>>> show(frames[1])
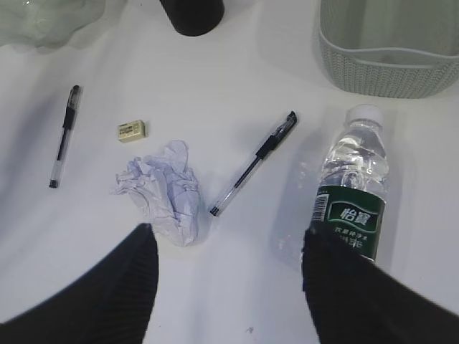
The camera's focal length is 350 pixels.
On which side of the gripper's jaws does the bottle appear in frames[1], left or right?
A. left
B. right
B

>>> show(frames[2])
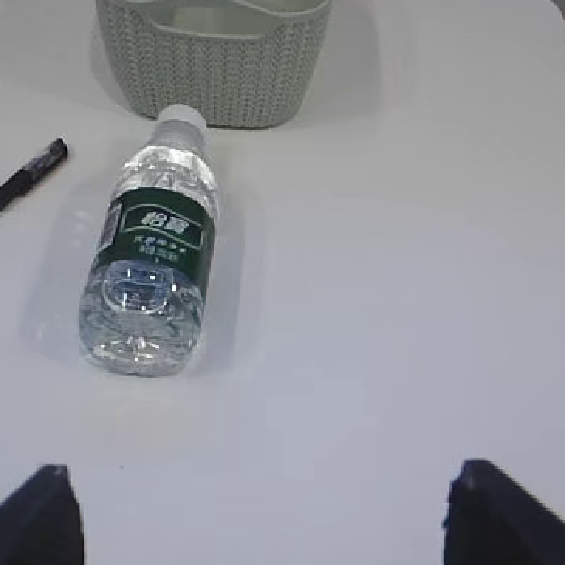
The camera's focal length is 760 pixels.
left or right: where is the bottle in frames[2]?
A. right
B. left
B

